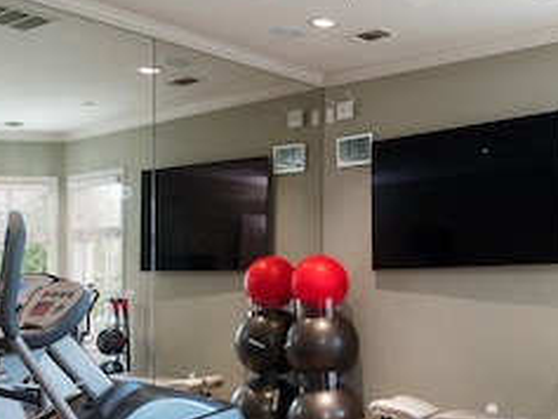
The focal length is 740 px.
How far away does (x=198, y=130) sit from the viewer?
20.7 feet

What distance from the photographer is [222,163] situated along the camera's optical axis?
6.43m

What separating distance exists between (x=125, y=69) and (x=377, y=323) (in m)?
2.65

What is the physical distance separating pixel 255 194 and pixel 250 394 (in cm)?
167

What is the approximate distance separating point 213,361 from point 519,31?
11.6 ft

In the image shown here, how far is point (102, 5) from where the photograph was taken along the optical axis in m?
5.48

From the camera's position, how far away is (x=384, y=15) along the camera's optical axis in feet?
17.2

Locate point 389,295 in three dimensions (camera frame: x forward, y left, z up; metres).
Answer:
(6.08, -0.91, -0.71)

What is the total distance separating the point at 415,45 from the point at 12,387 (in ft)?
12.2

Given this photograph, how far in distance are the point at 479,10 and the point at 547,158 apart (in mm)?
1080

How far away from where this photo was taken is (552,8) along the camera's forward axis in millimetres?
4831

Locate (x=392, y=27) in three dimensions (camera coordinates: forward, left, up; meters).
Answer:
(5.47, -0.83, 1.28)

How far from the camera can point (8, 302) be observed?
2.52m

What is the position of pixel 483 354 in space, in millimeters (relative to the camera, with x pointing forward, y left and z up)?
(5336, -1526, -1077)

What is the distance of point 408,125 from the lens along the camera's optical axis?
241 inches

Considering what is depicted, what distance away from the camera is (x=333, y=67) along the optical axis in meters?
6.58

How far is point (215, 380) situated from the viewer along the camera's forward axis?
627 centimetres

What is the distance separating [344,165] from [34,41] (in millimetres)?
2432
